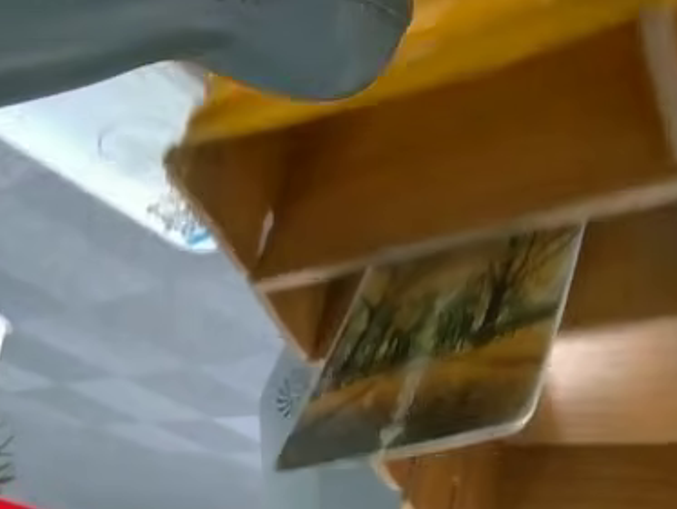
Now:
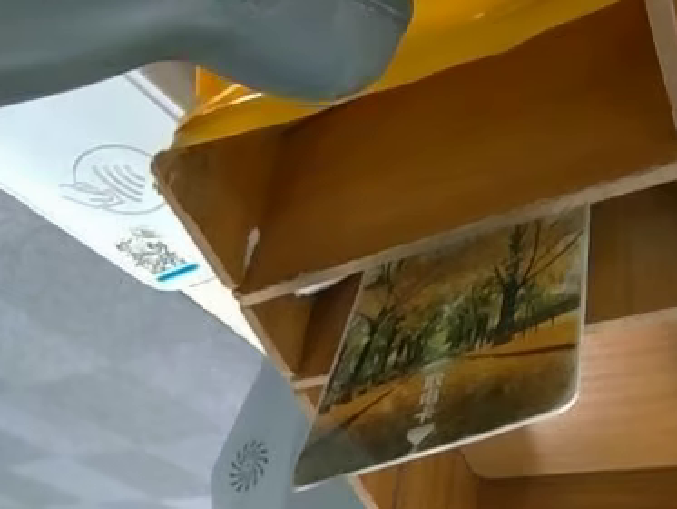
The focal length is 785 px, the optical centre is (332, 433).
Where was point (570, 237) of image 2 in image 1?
[565, 237]
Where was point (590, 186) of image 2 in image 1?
[587, 200]
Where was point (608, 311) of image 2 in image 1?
[601, 312]
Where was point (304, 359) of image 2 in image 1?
[318, 339]
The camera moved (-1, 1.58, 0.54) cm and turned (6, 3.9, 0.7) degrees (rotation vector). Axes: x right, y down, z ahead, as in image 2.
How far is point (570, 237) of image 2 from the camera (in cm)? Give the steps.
Same point in image 1: (565, 237)
Lens distortion: small
Corrected for the turn = (565, 237) rotated by (-6, -3.9, -0.7) degrees = (502, 323)
Disparity in y = 323 - 237 = 86 px
Pixels from centre = 323 - 433 = -110 px
Depth = (focal length * move down - pixels from centre * move ahead) / disparity = (785 * 1.58 - (-110) * 0.54) / 86 = (1240.3 - (-59.4)) / 86 = 1299.7 / 86 = 15.1 cm
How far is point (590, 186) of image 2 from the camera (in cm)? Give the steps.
Same point in image 1: (587, 200)
Lens distortion: small
Corrected for the turn = (587, 200) rotated by (-6, -3.9, -0.7) degrees = (521, 288)
Disparity in y = 288 - 186 = 102 px
Pixels from centre = 288 - 433 = -145 px
Depth = (focal length * move down - pixels from centre * move ahead) / disparity = (785 * 1.58 - (-145) * 0.54) / 102 = (1240.3 - (-78.3)) / 102 = 1318.6 / 102 = 12.9 cm
